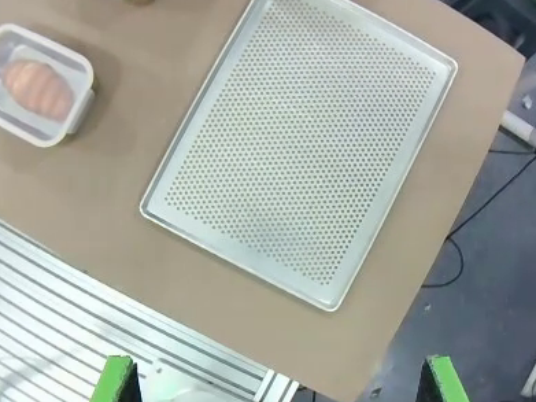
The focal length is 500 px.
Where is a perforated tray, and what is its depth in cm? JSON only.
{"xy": [283, 170], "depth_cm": 67.6}
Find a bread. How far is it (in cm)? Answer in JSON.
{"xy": [30, 81], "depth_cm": 62.0}
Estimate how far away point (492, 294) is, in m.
1.611
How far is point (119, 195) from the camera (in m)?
0.671
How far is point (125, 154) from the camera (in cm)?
66.9
